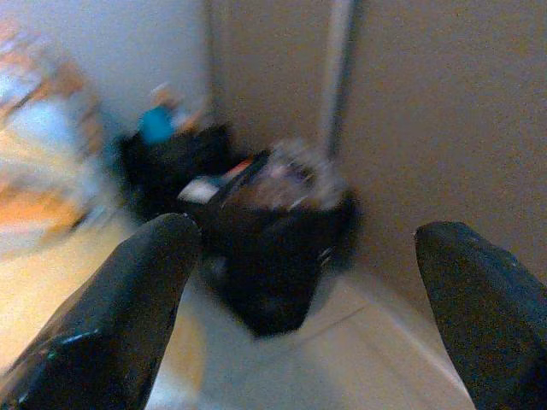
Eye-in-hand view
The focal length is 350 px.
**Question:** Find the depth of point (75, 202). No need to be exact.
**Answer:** 35 cm from the camera.

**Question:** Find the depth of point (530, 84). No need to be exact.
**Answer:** 55 cm from the camera.

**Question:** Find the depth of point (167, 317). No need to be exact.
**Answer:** 8 cm from the camera.

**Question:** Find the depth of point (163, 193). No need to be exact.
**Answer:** 103 cm from the camera.

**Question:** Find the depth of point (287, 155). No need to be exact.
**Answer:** 91 cm from the camera.

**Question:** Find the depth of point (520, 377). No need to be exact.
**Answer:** 6 cm from the camera.

